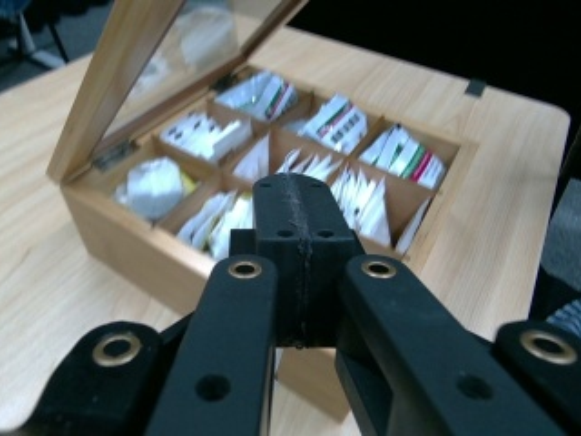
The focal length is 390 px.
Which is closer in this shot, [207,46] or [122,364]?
[122,364]

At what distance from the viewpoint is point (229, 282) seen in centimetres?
7.4

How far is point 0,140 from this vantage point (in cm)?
38.7

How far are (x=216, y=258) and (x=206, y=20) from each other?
16.7cm

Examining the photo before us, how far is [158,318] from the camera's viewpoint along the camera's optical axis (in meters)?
0.271

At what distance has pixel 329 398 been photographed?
0.744 feet

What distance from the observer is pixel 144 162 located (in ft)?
0.962

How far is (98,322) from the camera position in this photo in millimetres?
264

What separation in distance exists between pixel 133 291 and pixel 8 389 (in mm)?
96

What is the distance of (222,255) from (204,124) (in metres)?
0.148

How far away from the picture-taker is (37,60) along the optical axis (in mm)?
1721

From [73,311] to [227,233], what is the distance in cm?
12.9

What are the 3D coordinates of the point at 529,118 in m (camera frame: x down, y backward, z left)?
(-0.125, -0.520, -0.300)

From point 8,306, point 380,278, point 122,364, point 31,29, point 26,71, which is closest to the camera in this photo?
point 122,364

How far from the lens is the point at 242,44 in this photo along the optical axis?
1.182 ft

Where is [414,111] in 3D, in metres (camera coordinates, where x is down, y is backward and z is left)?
(-0.133, -0.507, -0.155)

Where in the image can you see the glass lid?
(175, 55)

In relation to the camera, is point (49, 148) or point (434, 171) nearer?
point (434, 171)
